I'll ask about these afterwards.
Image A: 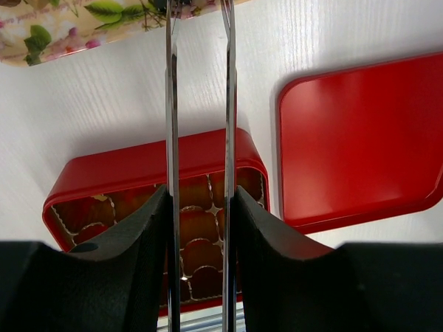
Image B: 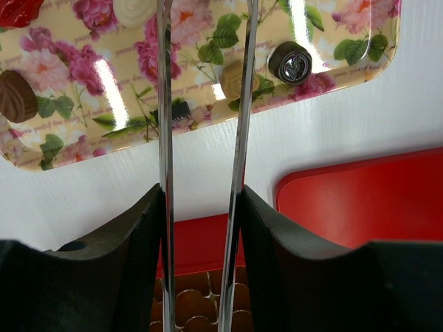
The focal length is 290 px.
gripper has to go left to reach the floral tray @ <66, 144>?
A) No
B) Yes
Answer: B)
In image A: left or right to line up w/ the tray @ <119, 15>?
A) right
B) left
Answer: B)
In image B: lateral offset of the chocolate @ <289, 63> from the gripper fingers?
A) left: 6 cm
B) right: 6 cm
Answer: B)
